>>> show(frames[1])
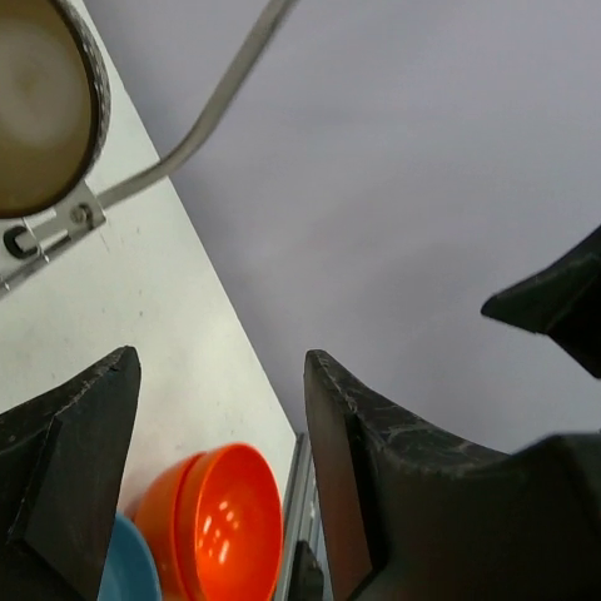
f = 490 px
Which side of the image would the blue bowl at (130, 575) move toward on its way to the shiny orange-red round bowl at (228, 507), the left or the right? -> right
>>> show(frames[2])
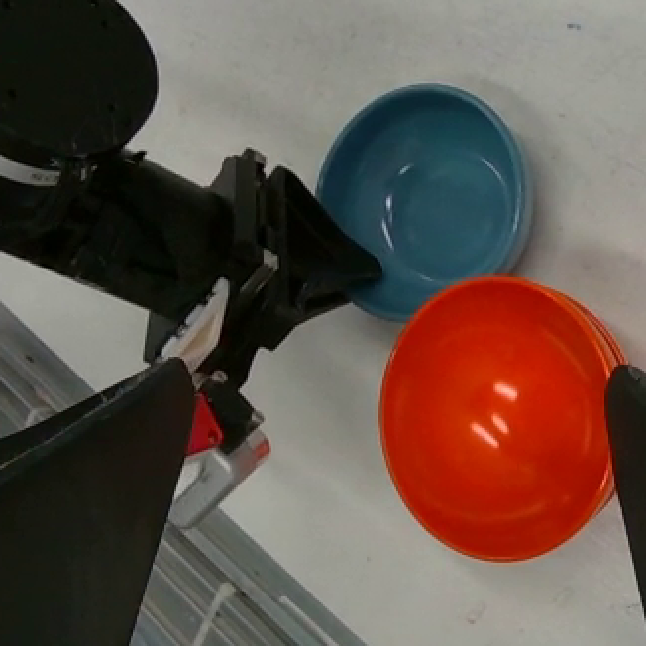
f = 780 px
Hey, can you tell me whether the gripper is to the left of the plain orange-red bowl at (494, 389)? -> Yes.
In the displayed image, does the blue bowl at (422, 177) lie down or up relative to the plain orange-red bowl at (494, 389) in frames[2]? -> up
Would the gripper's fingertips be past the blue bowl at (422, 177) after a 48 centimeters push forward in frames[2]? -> Yes.
